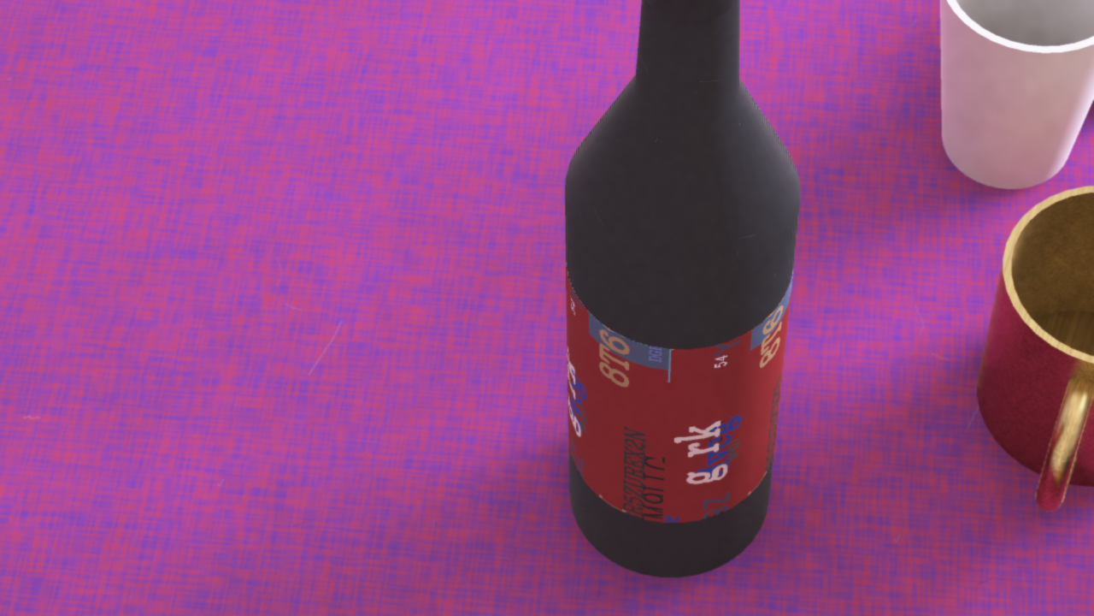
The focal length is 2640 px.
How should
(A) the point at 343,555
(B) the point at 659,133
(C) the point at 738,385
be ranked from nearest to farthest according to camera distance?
(B) the point at 659,133, (C) the point at 738,385, (A) the point at 343,555

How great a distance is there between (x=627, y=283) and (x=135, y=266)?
0.301 meters

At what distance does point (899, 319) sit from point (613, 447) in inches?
7.00

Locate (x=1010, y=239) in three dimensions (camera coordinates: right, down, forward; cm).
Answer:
(17.0, -2.5, 96.7)

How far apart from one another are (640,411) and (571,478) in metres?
0.095

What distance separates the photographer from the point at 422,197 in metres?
1.085

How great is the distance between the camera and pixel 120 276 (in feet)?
3.489

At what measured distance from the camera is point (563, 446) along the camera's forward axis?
1.014 m

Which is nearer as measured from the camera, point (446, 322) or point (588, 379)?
point (588, 379)

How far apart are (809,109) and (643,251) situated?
302mm

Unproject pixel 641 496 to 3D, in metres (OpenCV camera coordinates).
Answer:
(0.034, 0.067, 0.936)

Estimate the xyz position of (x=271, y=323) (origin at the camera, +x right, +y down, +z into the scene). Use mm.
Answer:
(-110, 6, 1049)

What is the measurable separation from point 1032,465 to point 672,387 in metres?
0.194

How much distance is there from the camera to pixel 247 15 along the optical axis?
1.143 meters

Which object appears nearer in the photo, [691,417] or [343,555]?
[691,417]

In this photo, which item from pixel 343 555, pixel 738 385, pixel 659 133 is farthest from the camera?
pixel 343 555

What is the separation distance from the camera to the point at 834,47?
112.8 centimetres

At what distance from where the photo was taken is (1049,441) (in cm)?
98.3

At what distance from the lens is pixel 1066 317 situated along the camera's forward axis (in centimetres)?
104.0

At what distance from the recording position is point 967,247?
1.065 metres

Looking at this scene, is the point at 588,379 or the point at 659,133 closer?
the point at 659,133

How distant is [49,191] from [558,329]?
0.728 ft

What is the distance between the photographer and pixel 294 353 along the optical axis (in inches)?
40.96
